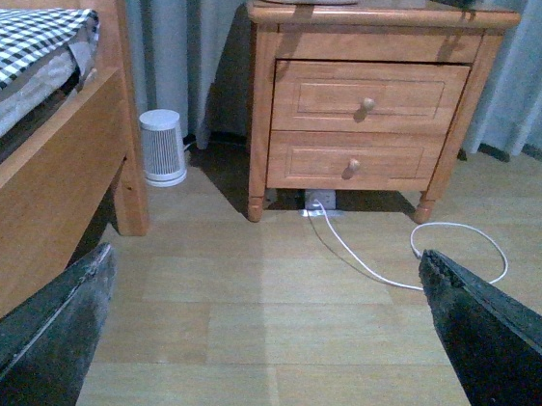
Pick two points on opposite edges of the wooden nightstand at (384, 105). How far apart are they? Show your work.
True size ≈ 45.2 cm
Endpoints: (252, 105), (476, 106)
Size in the image = √((476 - 252)² + (106 - 105)²) = 224 px
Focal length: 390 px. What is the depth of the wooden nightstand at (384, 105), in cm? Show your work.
Distance from the camera = focal length × true size / size in the image = 390 × 45.2 / 224 = 78.7 cm
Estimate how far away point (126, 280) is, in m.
0.787
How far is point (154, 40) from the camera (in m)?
1.030
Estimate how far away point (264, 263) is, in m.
0.827
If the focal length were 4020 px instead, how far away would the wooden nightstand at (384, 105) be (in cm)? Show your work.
Distance from the camera = focal length × true size / size in the image = 4020 × 45.2 / 224 = 811.2 cm
